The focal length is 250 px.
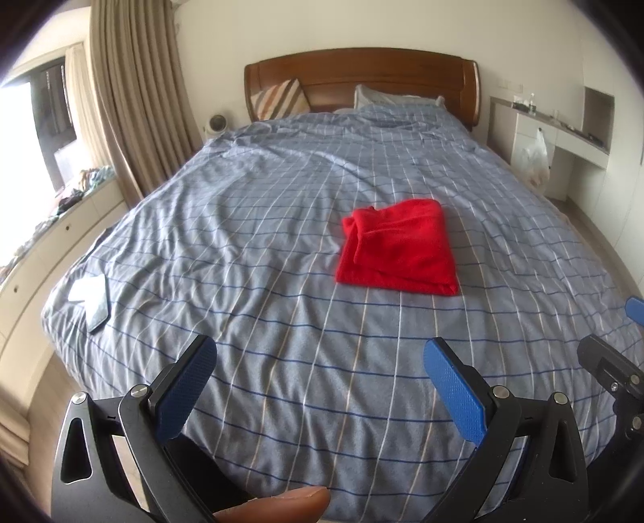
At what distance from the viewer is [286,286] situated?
0.381 m

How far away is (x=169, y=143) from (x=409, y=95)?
197.3 cm

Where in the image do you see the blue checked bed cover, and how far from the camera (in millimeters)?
(261, 249), 451 millimeters

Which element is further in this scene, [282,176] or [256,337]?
[282,176]

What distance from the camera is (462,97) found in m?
1.259

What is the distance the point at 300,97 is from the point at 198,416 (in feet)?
6.239

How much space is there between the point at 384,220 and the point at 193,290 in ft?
1.211

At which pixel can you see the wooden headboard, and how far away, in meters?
(362,76), 1.349 meters

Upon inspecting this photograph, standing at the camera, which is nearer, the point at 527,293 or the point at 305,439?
the point at 305,439

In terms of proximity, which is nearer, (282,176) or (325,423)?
(325,423)

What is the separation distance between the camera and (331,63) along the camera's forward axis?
1.329 meters

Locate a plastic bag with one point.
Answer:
(535, 157)

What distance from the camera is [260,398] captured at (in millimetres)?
257

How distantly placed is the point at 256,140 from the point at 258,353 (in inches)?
42.92

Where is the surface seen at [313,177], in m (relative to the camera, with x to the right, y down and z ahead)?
(-0.015, -0.265, 0.700)

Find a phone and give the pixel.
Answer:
(94, 299)

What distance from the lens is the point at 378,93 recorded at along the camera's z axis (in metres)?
1.318

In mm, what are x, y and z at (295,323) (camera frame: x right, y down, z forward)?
(-31, 74, 327)

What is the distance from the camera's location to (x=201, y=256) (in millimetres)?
460

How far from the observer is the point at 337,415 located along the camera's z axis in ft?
0.772

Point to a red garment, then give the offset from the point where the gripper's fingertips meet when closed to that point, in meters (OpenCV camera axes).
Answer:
[398,247], offset (0.118, -0.065, 0.225)

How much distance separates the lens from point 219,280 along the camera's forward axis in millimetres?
405
